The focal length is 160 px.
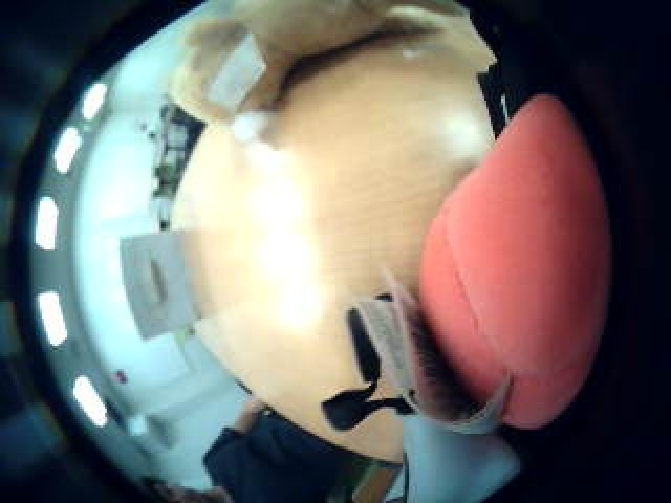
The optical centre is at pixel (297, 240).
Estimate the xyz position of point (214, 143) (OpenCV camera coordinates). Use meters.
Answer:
(-0.115, -0.135, 0.187)

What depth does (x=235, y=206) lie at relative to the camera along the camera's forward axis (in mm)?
156

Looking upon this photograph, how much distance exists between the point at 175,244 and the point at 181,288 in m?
0.10

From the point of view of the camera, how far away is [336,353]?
10.0 cm

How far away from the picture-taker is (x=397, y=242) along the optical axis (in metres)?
0.07

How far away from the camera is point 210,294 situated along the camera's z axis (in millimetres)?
240

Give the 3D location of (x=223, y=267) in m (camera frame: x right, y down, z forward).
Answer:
(-0.094, 0.033, 0.191)

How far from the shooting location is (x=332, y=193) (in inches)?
3.57

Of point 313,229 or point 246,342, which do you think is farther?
point 246,342

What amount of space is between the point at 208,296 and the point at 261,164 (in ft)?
0.78

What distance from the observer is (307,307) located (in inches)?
4.42

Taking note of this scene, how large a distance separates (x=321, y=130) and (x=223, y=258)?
0.17 m

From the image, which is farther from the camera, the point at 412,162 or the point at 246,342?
the point at 246,342

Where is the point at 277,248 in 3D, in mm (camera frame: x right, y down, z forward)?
(-16, 6, 124)

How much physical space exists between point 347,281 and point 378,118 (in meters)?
0.09

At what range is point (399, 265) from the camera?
2.80 inches

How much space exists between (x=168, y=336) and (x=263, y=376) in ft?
11.06

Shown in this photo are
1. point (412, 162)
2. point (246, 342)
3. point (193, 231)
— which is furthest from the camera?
point (193, 231)

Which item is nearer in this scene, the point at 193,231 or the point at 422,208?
the point at 422,208

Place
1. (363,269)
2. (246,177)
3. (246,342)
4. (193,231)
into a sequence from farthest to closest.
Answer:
(193,231) → (246,342) → (246,177) → (363,269)

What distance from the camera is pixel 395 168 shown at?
67 mm

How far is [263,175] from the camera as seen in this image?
0.411 feet

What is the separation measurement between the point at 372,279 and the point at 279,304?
0.08m
